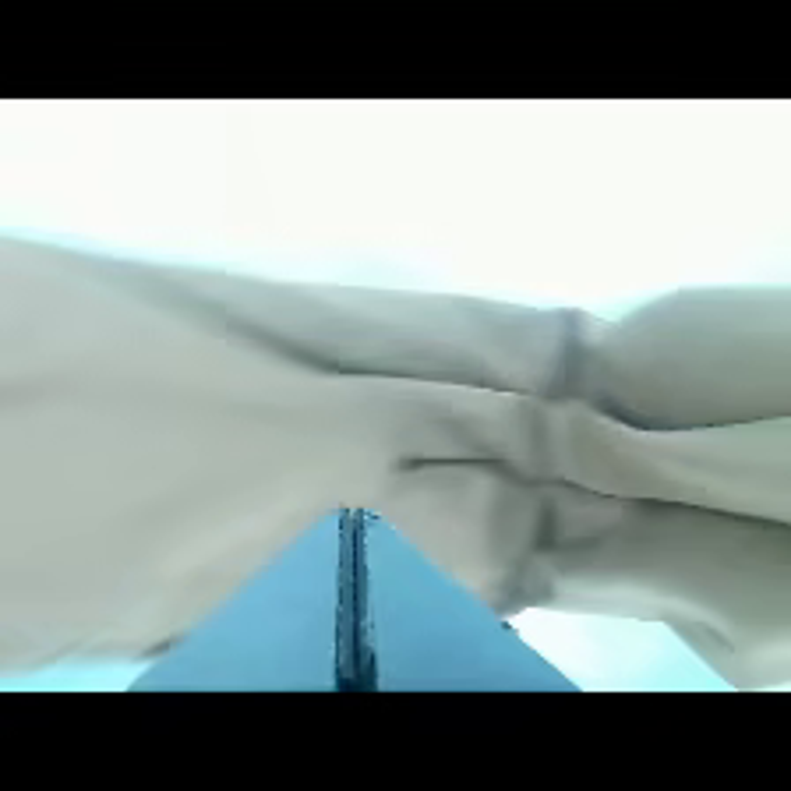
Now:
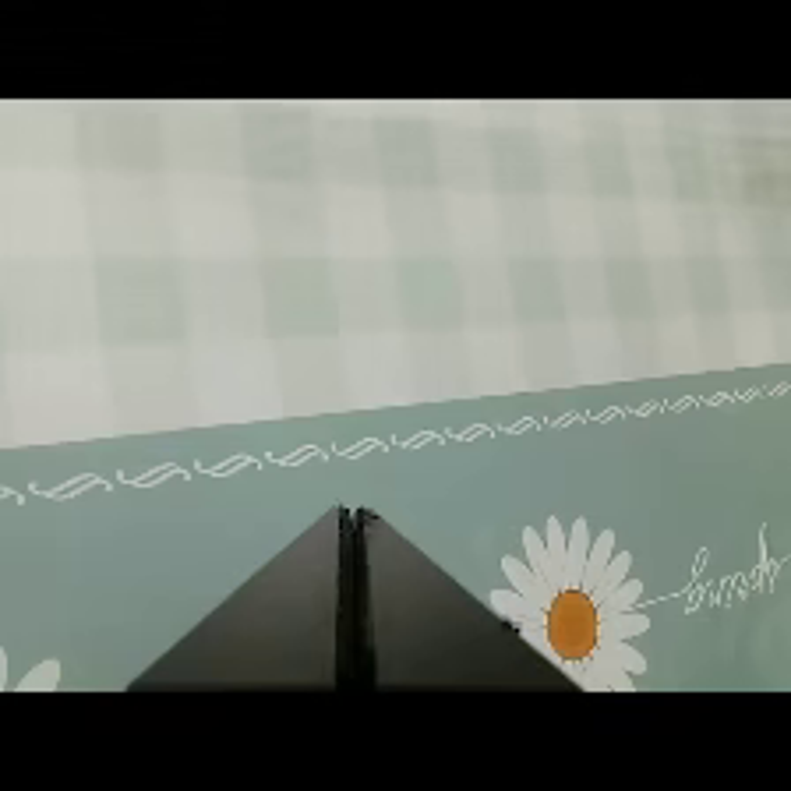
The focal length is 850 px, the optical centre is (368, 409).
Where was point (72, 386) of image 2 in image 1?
out of view
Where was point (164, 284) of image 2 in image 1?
out of view
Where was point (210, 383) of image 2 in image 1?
out of view
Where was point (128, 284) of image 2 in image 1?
out of view
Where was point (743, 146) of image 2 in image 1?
out of view
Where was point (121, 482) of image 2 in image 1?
out of view
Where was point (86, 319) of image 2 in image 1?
out of view
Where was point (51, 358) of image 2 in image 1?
out of view
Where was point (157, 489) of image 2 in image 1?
out of view
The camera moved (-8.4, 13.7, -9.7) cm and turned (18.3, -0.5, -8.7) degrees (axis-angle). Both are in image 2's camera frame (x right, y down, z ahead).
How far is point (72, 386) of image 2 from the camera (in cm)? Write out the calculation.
In image 1: out of view, so can't triangulate
Estimated depth ≈ 35.5 cm
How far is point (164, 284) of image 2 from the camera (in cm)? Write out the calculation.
In image 1: out of view, so can't triangulate
Estimated depth ≈ 38.0 cm
